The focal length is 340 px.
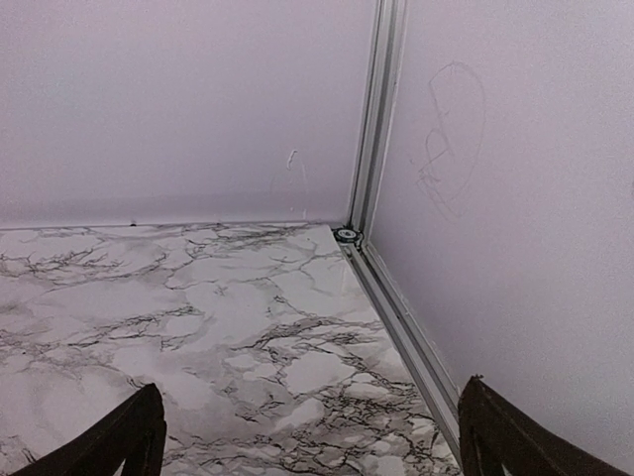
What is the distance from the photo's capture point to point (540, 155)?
20.7cm

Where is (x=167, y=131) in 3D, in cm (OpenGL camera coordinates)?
(-19.1, 14.0, -42.1)

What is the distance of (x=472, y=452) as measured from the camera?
80 mm

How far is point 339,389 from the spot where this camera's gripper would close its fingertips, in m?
0.166

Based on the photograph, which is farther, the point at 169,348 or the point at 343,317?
the point at 343,317

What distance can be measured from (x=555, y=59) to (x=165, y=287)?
0.400 meters

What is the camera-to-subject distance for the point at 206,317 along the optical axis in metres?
0.300

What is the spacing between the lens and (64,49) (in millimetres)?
330

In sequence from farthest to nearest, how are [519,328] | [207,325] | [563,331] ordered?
[207,325] > [519,328] > [563,331]

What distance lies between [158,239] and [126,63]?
9.38 inches

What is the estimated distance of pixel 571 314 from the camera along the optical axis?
180 millimetres

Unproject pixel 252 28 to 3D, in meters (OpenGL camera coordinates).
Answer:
(-0.073, 0.266, -0.381)

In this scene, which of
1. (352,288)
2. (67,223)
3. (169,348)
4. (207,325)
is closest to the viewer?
(169,348)

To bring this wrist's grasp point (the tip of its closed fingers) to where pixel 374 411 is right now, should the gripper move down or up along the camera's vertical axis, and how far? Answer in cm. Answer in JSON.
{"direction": "down", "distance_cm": 7.8}

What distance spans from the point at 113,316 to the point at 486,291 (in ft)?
1.121

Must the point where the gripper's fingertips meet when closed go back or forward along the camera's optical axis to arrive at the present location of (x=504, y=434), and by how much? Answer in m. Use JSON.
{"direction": "back", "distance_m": 0.028}

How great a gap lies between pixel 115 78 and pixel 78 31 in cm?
9.2

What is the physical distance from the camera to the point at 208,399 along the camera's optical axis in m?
0.223

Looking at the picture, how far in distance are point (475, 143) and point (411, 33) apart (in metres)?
0.196

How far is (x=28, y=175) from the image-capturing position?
391 millimetres

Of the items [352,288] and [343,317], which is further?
[352,288]

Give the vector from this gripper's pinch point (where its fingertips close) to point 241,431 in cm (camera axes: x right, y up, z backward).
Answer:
(-4.7, -8.1, -10.9)

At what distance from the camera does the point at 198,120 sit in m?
0.425

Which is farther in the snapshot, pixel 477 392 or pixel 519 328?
pixel 519 328

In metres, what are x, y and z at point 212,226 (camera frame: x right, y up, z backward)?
(-0.132, 0.012, -0.456)

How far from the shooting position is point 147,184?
449 mm

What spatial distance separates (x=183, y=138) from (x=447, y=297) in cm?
38.3
